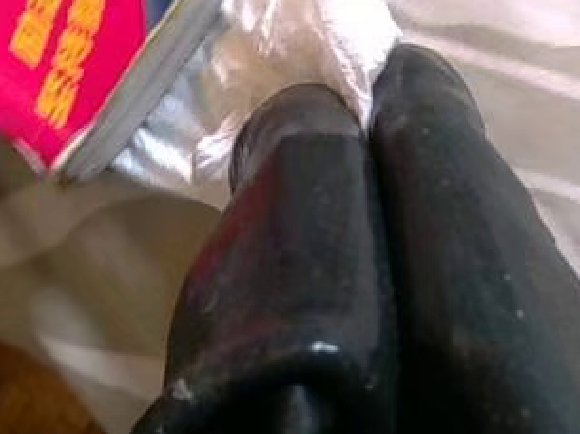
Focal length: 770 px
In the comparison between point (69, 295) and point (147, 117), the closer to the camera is point (147, 117).
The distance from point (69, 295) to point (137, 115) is 43 millimetres.
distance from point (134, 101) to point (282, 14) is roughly 27 millimetres
